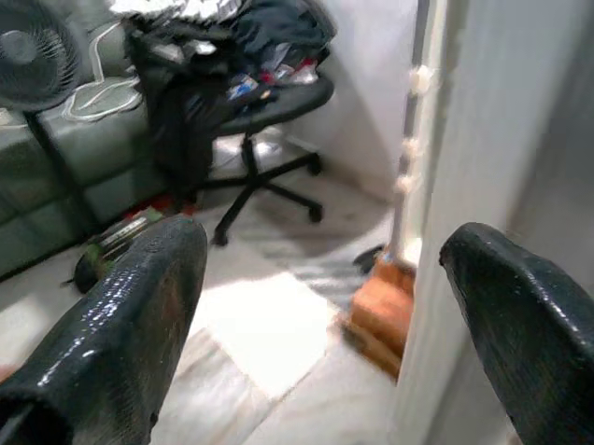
**For this image, is the point at (417, 139) less than 31 cm away from the camera?
[A] No
[B] Yes**
[A]

**Does the point at (549, 331) or the point at (376, 314) sit farther from the camera?
[A] the point at (549, 331)
[B] the point at (376, 314)**
[B]

**Say the depth of the point at (367, 404).
[A] 263.2 cm
[B] 85.6 cm
[C] 150.1 cm
[D] 48.8 cm**
[B]

**Tell me the distance from the viewpoint to the point at (270, 298).
[A] 108.8 cm
[B] 49.9 cm
[C] 236.8 cm**
[A]

**distance the point at (63, 156) and the point at (367, 404)
[A] 100.5 cm
[B] 177.5 cm**
[A]

